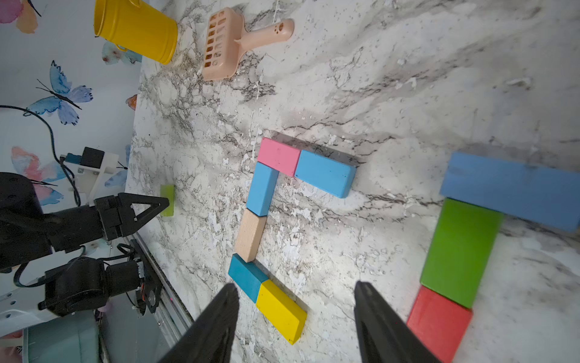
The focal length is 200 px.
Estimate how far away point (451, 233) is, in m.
0.136
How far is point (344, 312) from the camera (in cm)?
19.4
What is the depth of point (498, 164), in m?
0.124
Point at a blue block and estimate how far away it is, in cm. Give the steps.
Pixel: (514, 194)
Edges: (508, 214), (517, 162)
Apparent size = √((517 − 508)² + (214 − 162)²) = 53 px
True size ≈ 2.9 cm
Distance from the camera = focal length × true size / apparent size = 200 × 2.9 / 53 = 10.9 cm
